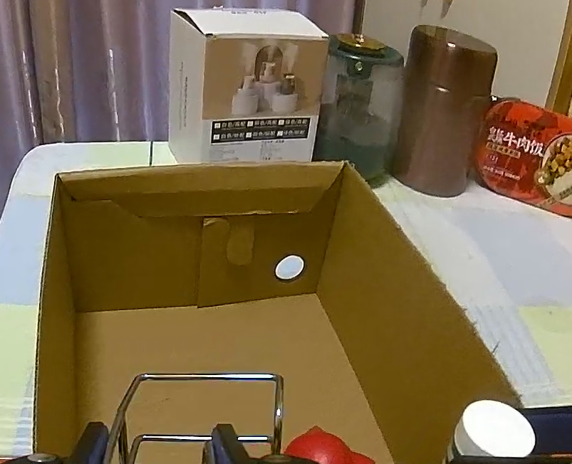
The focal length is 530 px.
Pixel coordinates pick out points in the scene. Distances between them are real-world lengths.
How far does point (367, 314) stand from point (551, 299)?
27.4cm

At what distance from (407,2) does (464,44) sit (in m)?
0.67

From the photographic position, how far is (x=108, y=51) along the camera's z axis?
4.295 ft

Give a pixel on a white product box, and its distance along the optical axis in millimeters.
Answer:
(248,89), 516 millimeters

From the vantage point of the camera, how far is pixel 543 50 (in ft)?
2.50

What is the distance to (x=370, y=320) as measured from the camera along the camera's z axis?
37.2 centimetres

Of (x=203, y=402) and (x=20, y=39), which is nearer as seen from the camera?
(x=203, y=402)

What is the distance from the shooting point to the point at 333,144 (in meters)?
0.60

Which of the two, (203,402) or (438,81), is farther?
(438,81)

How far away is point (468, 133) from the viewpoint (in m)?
0.63

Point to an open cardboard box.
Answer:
[390, 281]

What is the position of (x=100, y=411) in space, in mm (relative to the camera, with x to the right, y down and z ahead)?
(-123, 121, 328)

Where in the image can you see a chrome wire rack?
(209, 378)

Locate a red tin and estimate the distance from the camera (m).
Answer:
(540, 160), 0.667 m

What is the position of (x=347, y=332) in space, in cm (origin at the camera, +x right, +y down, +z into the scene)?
(5.0, 7.7, 41.0)

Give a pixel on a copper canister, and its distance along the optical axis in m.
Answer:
(447,110), 0.608 m

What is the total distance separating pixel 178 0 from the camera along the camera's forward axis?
1312 millimetres

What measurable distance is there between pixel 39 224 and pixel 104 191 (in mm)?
192

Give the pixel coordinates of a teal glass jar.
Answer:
[365,103]

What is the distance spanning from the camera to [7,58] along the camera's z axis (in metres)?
1.28

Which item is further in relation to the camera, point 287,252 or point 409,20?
point 409,20

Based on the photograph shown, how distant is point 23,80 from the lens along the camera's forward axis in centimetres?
131.3

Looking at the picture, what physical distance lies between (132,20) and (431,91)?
3.239 ft
